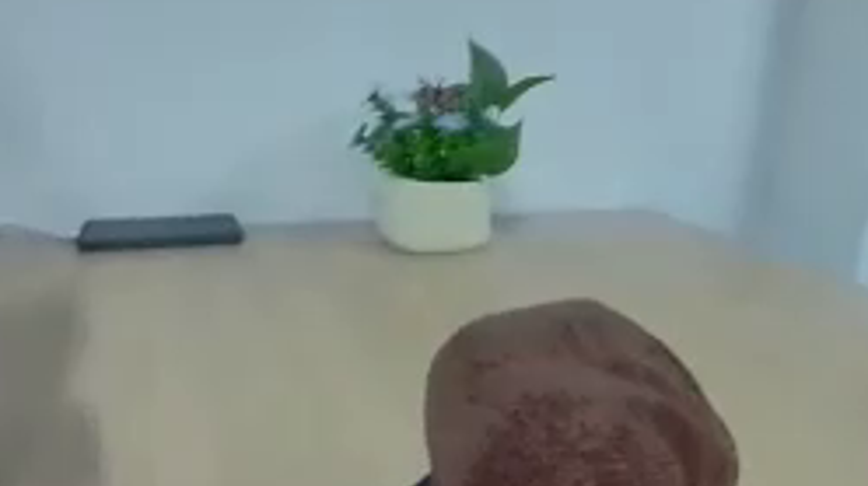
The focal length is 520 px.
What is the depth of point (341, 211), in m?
0.650
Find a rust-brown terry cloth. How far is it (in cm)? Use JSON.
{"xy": [565, 417], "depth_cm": 9.5}
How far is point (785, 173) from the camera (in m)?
1.199
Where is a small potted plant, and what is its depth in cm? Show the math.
Location: (435, 145)
Opposite edges: (367, 119), (505, 170)
Size in pixels = sqrt((505 - 367)^2 + (170 - 119)^2) = 147 px
True size: about 15.9 cm
Distance from the camera = focal length * true size / size in pixels = 520 * 15.9 / 147 = 56.2 cm
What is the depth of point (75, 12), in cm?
43.2
